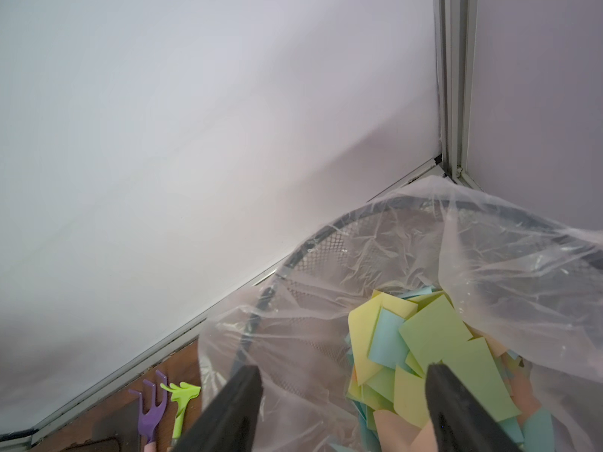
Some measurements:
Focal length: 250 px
Comparing pixel (x=84, y=203) with pixel (x=279, y=414), the nearer to the camera is pixel (x=279, y=414).
When pixel (x=34, y=369) and pixel (x=97, y=38) are compared by camera distance, the farther is pixel (x=34, y=369).
Along the camera's viewing axis, pixel (x=581, y=22) is 0.169 metres out.
